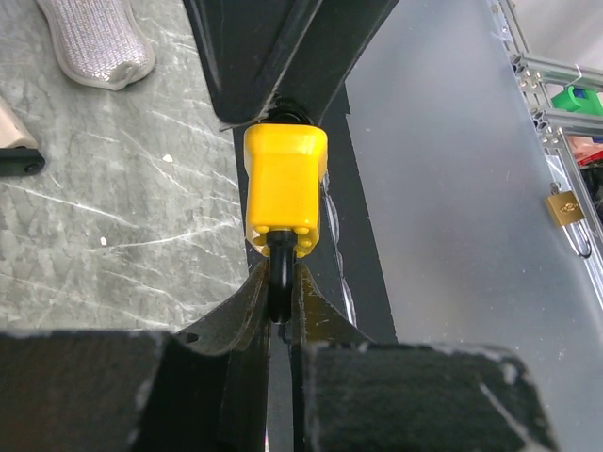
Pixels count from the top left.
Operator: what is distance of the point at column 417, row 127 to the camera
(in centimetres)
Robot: 53.2 cm.
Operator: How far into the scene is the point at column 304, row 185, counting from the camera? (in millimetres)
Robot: 115 mm.
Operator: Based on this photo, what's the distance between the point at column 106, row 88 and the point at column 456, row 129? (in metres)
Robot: 0.477 m.
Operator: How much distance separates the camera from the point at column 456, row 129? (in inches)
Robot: 22.2 in.
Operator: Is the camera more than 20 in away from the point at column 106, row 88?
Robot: No.
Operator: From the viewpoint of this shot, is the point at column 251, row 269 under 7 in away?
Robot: No.
